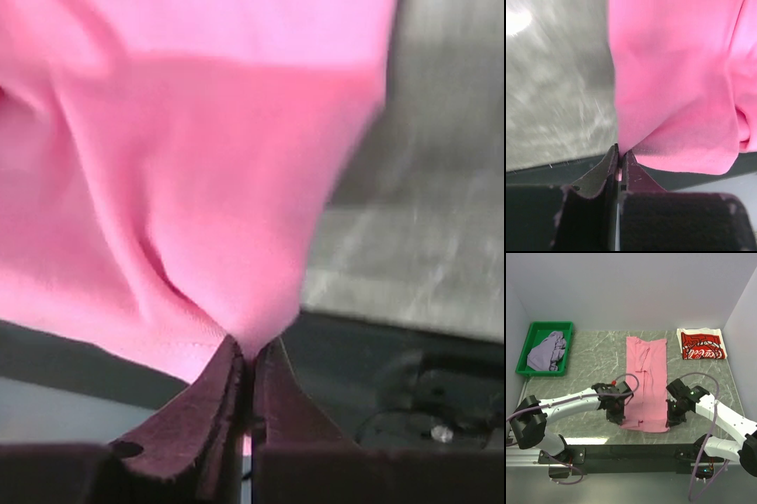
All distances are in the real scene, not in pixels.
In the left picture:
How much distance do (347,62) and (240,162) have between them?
0.134 feet

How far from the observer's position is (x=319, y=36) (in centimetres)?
15.2

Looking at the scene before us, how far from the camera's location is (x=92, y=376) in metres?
0.336

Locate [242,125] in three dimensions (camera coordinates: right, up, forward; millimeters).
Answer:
(-3, 37, 166)

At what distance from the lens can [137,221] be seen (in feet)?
0.563

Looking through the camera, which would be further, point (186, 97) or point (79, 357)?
point (79, 357)

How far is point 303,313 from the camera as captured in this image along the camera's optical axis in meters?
0.243

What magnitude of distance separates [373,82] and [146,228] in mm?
79

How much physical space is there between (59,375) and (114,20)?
245 millimetres

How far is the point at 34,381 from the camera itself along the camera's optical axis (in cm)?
36.5

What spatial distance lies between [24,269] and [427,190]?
0.133m

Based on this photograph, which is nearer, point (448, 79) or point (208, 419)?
point (208, 419)

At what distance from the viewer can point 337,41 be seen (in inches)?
5.96

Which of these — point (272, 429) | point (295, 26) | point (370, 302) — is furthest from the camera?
point (370, 302)

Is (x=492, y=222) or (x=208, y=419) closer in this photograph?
(x=208, y=419)

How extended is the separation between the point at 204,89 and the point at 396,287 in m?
0.105

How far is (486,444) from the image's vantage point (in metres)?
0.250

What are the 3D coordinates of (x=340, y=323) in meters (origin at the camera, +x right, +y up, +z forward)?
(0.039, -0.032, 0.240)

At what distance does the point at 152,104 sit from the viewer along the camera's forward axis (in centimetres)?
17.5

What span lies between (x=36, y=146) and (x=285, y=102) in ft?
0.288

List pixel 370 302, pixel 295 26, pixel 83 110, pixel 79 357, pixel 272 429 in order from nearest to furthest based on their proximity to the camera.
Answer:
pixel 272 429
pixel 295 26
pixel 83 110
pixel 370 302
pixel 79 357

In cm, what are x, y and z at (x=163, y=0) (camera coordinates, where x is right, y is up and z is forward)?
(-2.5, 7.1, 15.9)

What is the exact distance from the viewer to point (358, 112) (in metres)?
0.159
